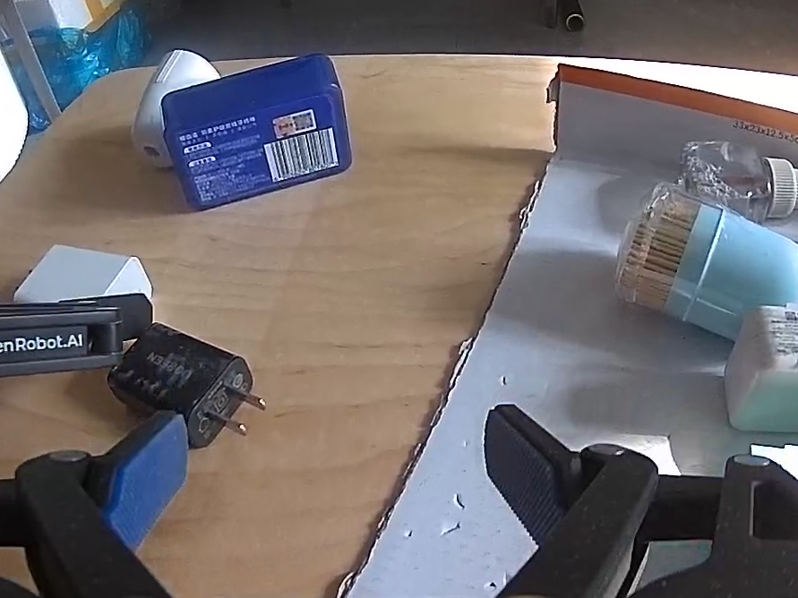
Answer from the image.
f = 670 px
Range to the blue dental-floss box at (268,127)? 32.2 cm
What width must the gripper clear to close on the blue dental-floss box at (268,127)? 8.9 cm
